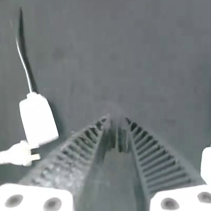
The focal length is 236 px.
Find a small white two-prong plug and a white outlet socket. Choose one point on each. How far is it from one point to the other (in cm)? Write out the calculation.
Small white two-prong plug: pixel (16, 157), depth ≈ 27.7 cm
White outlet socket: pixel (37, 120), depth ≈ 28.3 cm
Offset in the image plane ≈ 4.7 cm
Depth offset = 28.3 − 27.7 = 0.6 cm
Distance = √(offset in the image plane² + depth offset²) = √(4.7² + 0.6²) = 4.7 cm
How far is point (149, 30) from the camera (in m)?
0.30
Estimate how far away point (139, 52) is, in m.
0.30
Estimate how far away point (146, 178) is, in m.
0.09
